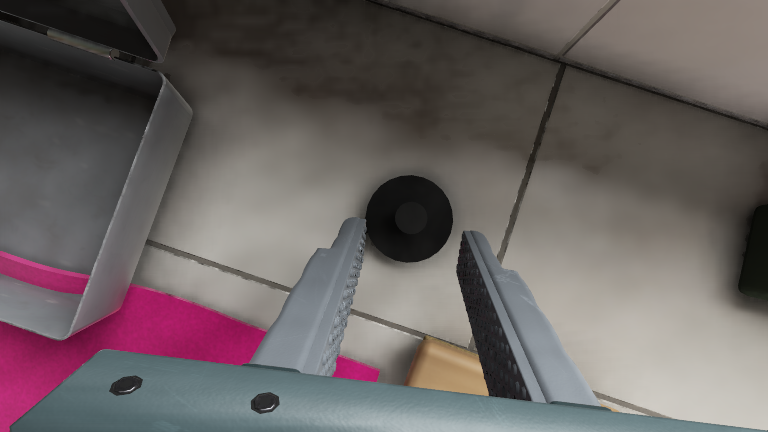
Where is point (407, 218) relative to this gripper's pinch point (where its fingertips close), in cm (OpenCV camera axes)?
(0.0, -1.4, 4.1)

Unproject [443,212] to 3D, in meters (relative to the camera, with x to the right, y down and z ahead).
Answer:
(0.041, -0.002, 0.273)

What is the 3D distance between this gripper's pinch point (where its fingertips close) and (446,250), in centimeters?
8.6

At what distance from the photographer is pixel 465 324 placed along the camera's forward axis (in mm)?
285

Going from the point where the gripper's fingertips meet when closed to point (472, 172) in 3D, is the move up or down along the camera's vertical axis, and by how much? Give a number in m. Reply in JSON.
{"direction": "up", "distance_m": 0.047}

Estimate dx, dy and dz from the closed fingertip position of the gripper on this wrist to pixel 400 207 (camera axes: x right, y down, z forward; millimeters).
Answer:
(-4, -21, 41)

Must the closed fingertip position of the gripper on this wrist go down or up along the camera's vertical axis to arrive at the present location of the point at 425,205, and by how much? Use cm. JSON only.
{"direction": "up", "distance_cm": 2.3}

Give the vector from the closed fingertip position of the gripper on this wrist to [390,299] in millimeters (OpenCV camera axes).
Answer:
(-10, 44, 79)

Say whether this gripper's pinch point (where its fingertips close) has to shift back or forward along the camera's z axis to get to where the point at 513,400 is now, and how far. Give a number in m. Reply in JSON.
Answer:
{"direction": "back", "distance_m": 0.133}

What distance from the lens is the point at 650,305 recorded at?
11.18 inches

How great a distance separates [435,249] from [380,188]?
0.184 feet

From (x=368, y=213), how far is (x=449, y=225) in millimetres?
56

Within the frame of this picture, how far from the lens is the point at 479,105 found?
290 millimetres

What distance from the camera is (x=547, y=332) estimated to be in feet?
0.386

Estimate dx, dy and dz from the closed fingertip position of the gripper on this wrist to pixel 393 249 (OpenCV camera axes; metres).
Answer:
(-0.008, 0.007, 0.066)

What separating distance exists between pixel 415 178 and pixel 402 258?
0.055 metres

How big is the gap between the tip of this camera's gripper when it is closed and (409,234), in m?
0.065

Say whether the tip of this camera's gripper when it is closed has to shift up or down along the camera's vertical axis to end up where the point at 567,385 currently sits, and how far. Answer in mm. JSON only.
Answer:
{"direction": "down", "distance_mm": 25}

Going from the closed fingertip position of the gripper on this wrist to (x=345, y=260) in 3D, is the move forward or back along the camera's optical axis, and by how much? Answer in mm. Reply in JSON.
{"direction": "back", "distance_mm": 54}

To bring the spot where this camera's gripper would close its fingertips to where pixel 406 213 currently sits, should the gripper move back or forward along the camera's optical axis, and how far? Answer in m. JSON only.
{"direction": "forward", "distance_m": 0.041}
